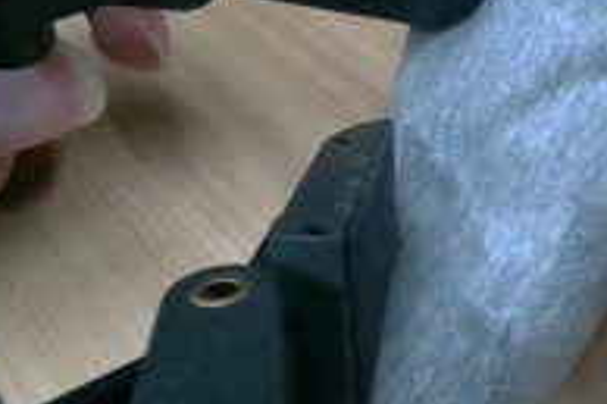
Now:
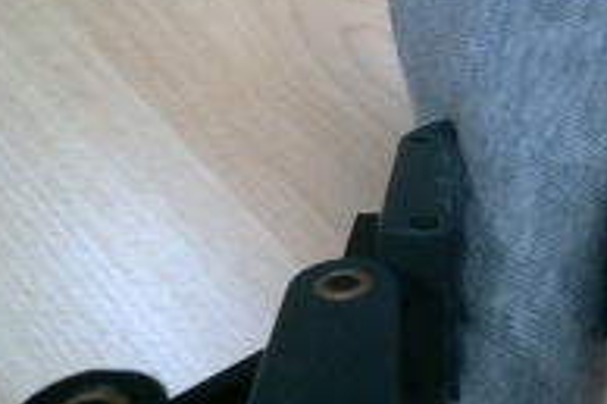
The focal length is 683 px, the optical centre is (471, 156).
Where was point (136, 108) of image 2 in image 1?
hidden
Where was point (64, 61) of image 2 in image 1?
hidden
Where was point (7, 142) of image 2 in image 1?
hidden
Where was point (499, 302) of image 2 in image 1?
moved
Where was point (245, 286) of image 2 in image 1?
out of view
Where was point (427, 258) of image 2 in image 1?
on the gripper
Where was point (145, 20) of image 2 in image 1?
hidden
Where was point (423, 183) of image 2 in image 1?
on the gripper
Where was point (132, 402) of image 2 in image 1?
on the gripper
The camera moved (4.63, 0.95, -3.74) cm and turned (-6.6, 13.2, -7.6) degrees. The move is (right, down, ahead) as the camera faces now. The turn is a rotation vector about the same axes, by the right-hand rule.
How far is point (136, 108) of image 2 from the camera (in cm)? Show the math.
Same point in image 1: hidden, so can't triangulate
Estimated depth ≈ 16.1 cm
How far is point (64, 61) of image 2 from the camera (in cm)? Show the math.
Same point in image 1: hidden, so can't triangulate
Estimated depth ≈ 16.6 cm
